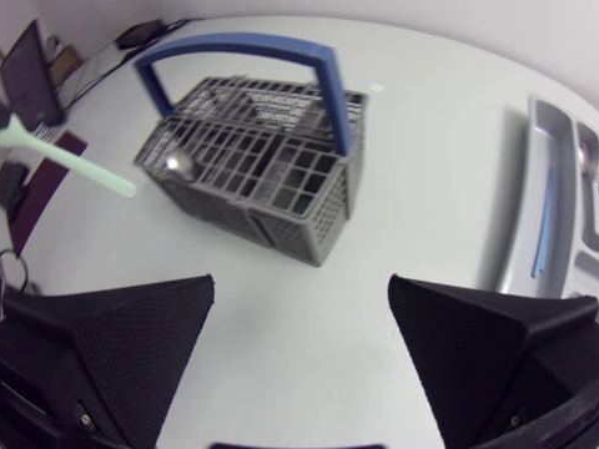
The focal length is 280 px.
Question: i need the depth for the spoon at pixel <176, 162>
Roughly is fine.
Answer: It's about 9 inches away.

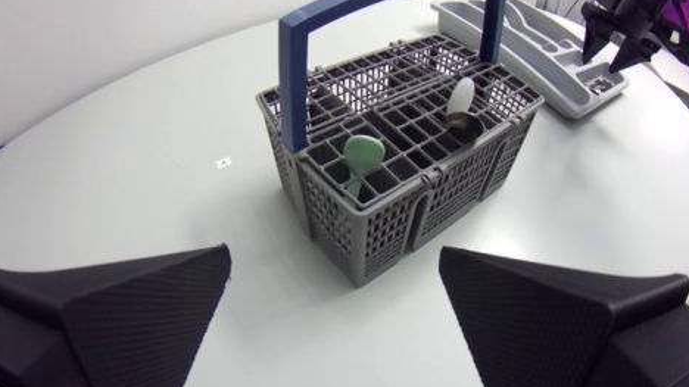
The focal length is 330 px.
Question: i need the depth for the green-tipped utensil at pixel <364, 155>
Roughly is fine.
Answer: It's about 8 inches away.

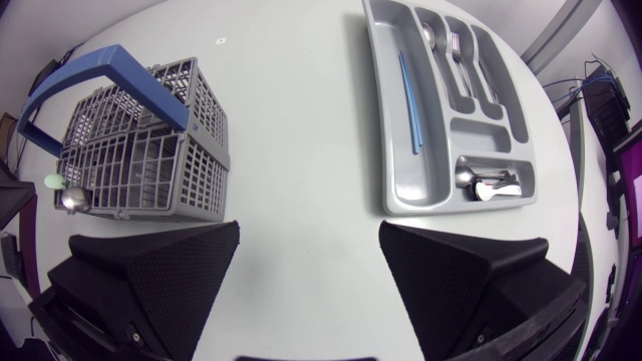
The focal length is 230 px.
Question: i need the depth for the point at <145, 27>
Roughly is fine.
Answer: It's about 15 inches away.

